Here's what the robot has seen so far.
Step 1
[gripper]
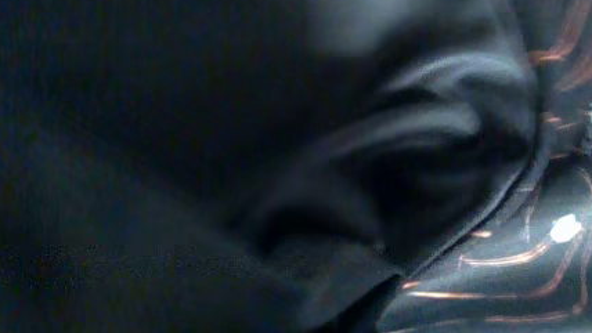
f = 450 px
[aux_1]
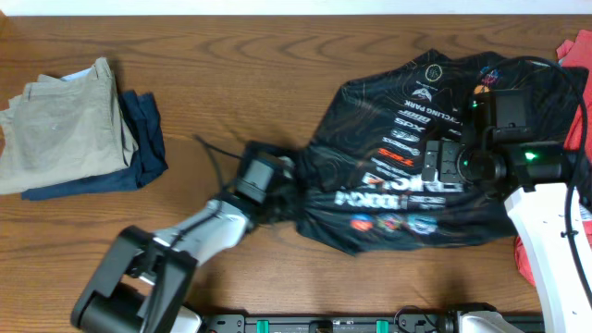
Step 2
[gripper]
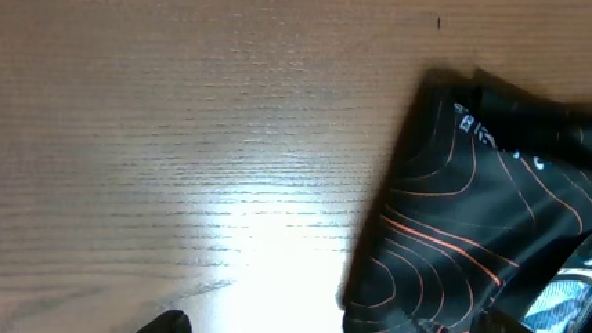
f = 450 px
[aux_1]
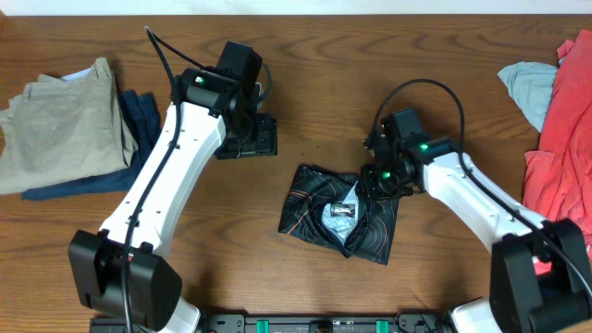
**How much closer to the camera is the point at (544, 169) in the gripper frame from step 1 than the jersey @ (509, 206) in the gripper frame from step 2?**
12 cm.

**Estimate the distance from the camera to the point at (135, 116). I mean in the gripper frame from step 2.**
24 cm.

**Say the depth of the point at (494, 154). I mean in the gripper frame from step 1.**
12 cm.

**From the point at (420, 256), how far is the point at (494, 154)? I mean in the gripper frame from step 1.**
4 cm.

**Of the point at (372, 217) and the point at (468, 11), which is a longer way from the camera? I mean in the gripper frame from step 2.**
The point at (372, 217).

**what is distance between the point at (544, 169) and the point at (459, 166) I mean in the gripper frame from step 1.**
3 cm.

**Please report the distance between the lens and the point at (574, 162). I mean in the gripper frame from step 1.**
13 cm.

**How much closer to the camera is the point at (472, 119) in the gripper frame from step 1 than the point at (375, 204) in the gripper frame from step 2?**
16 cm.

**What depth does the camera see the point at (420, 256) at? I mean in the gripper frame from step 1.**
11 cm.

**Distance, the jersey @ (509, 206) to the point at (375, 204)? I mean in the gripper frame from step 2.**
8 cm.

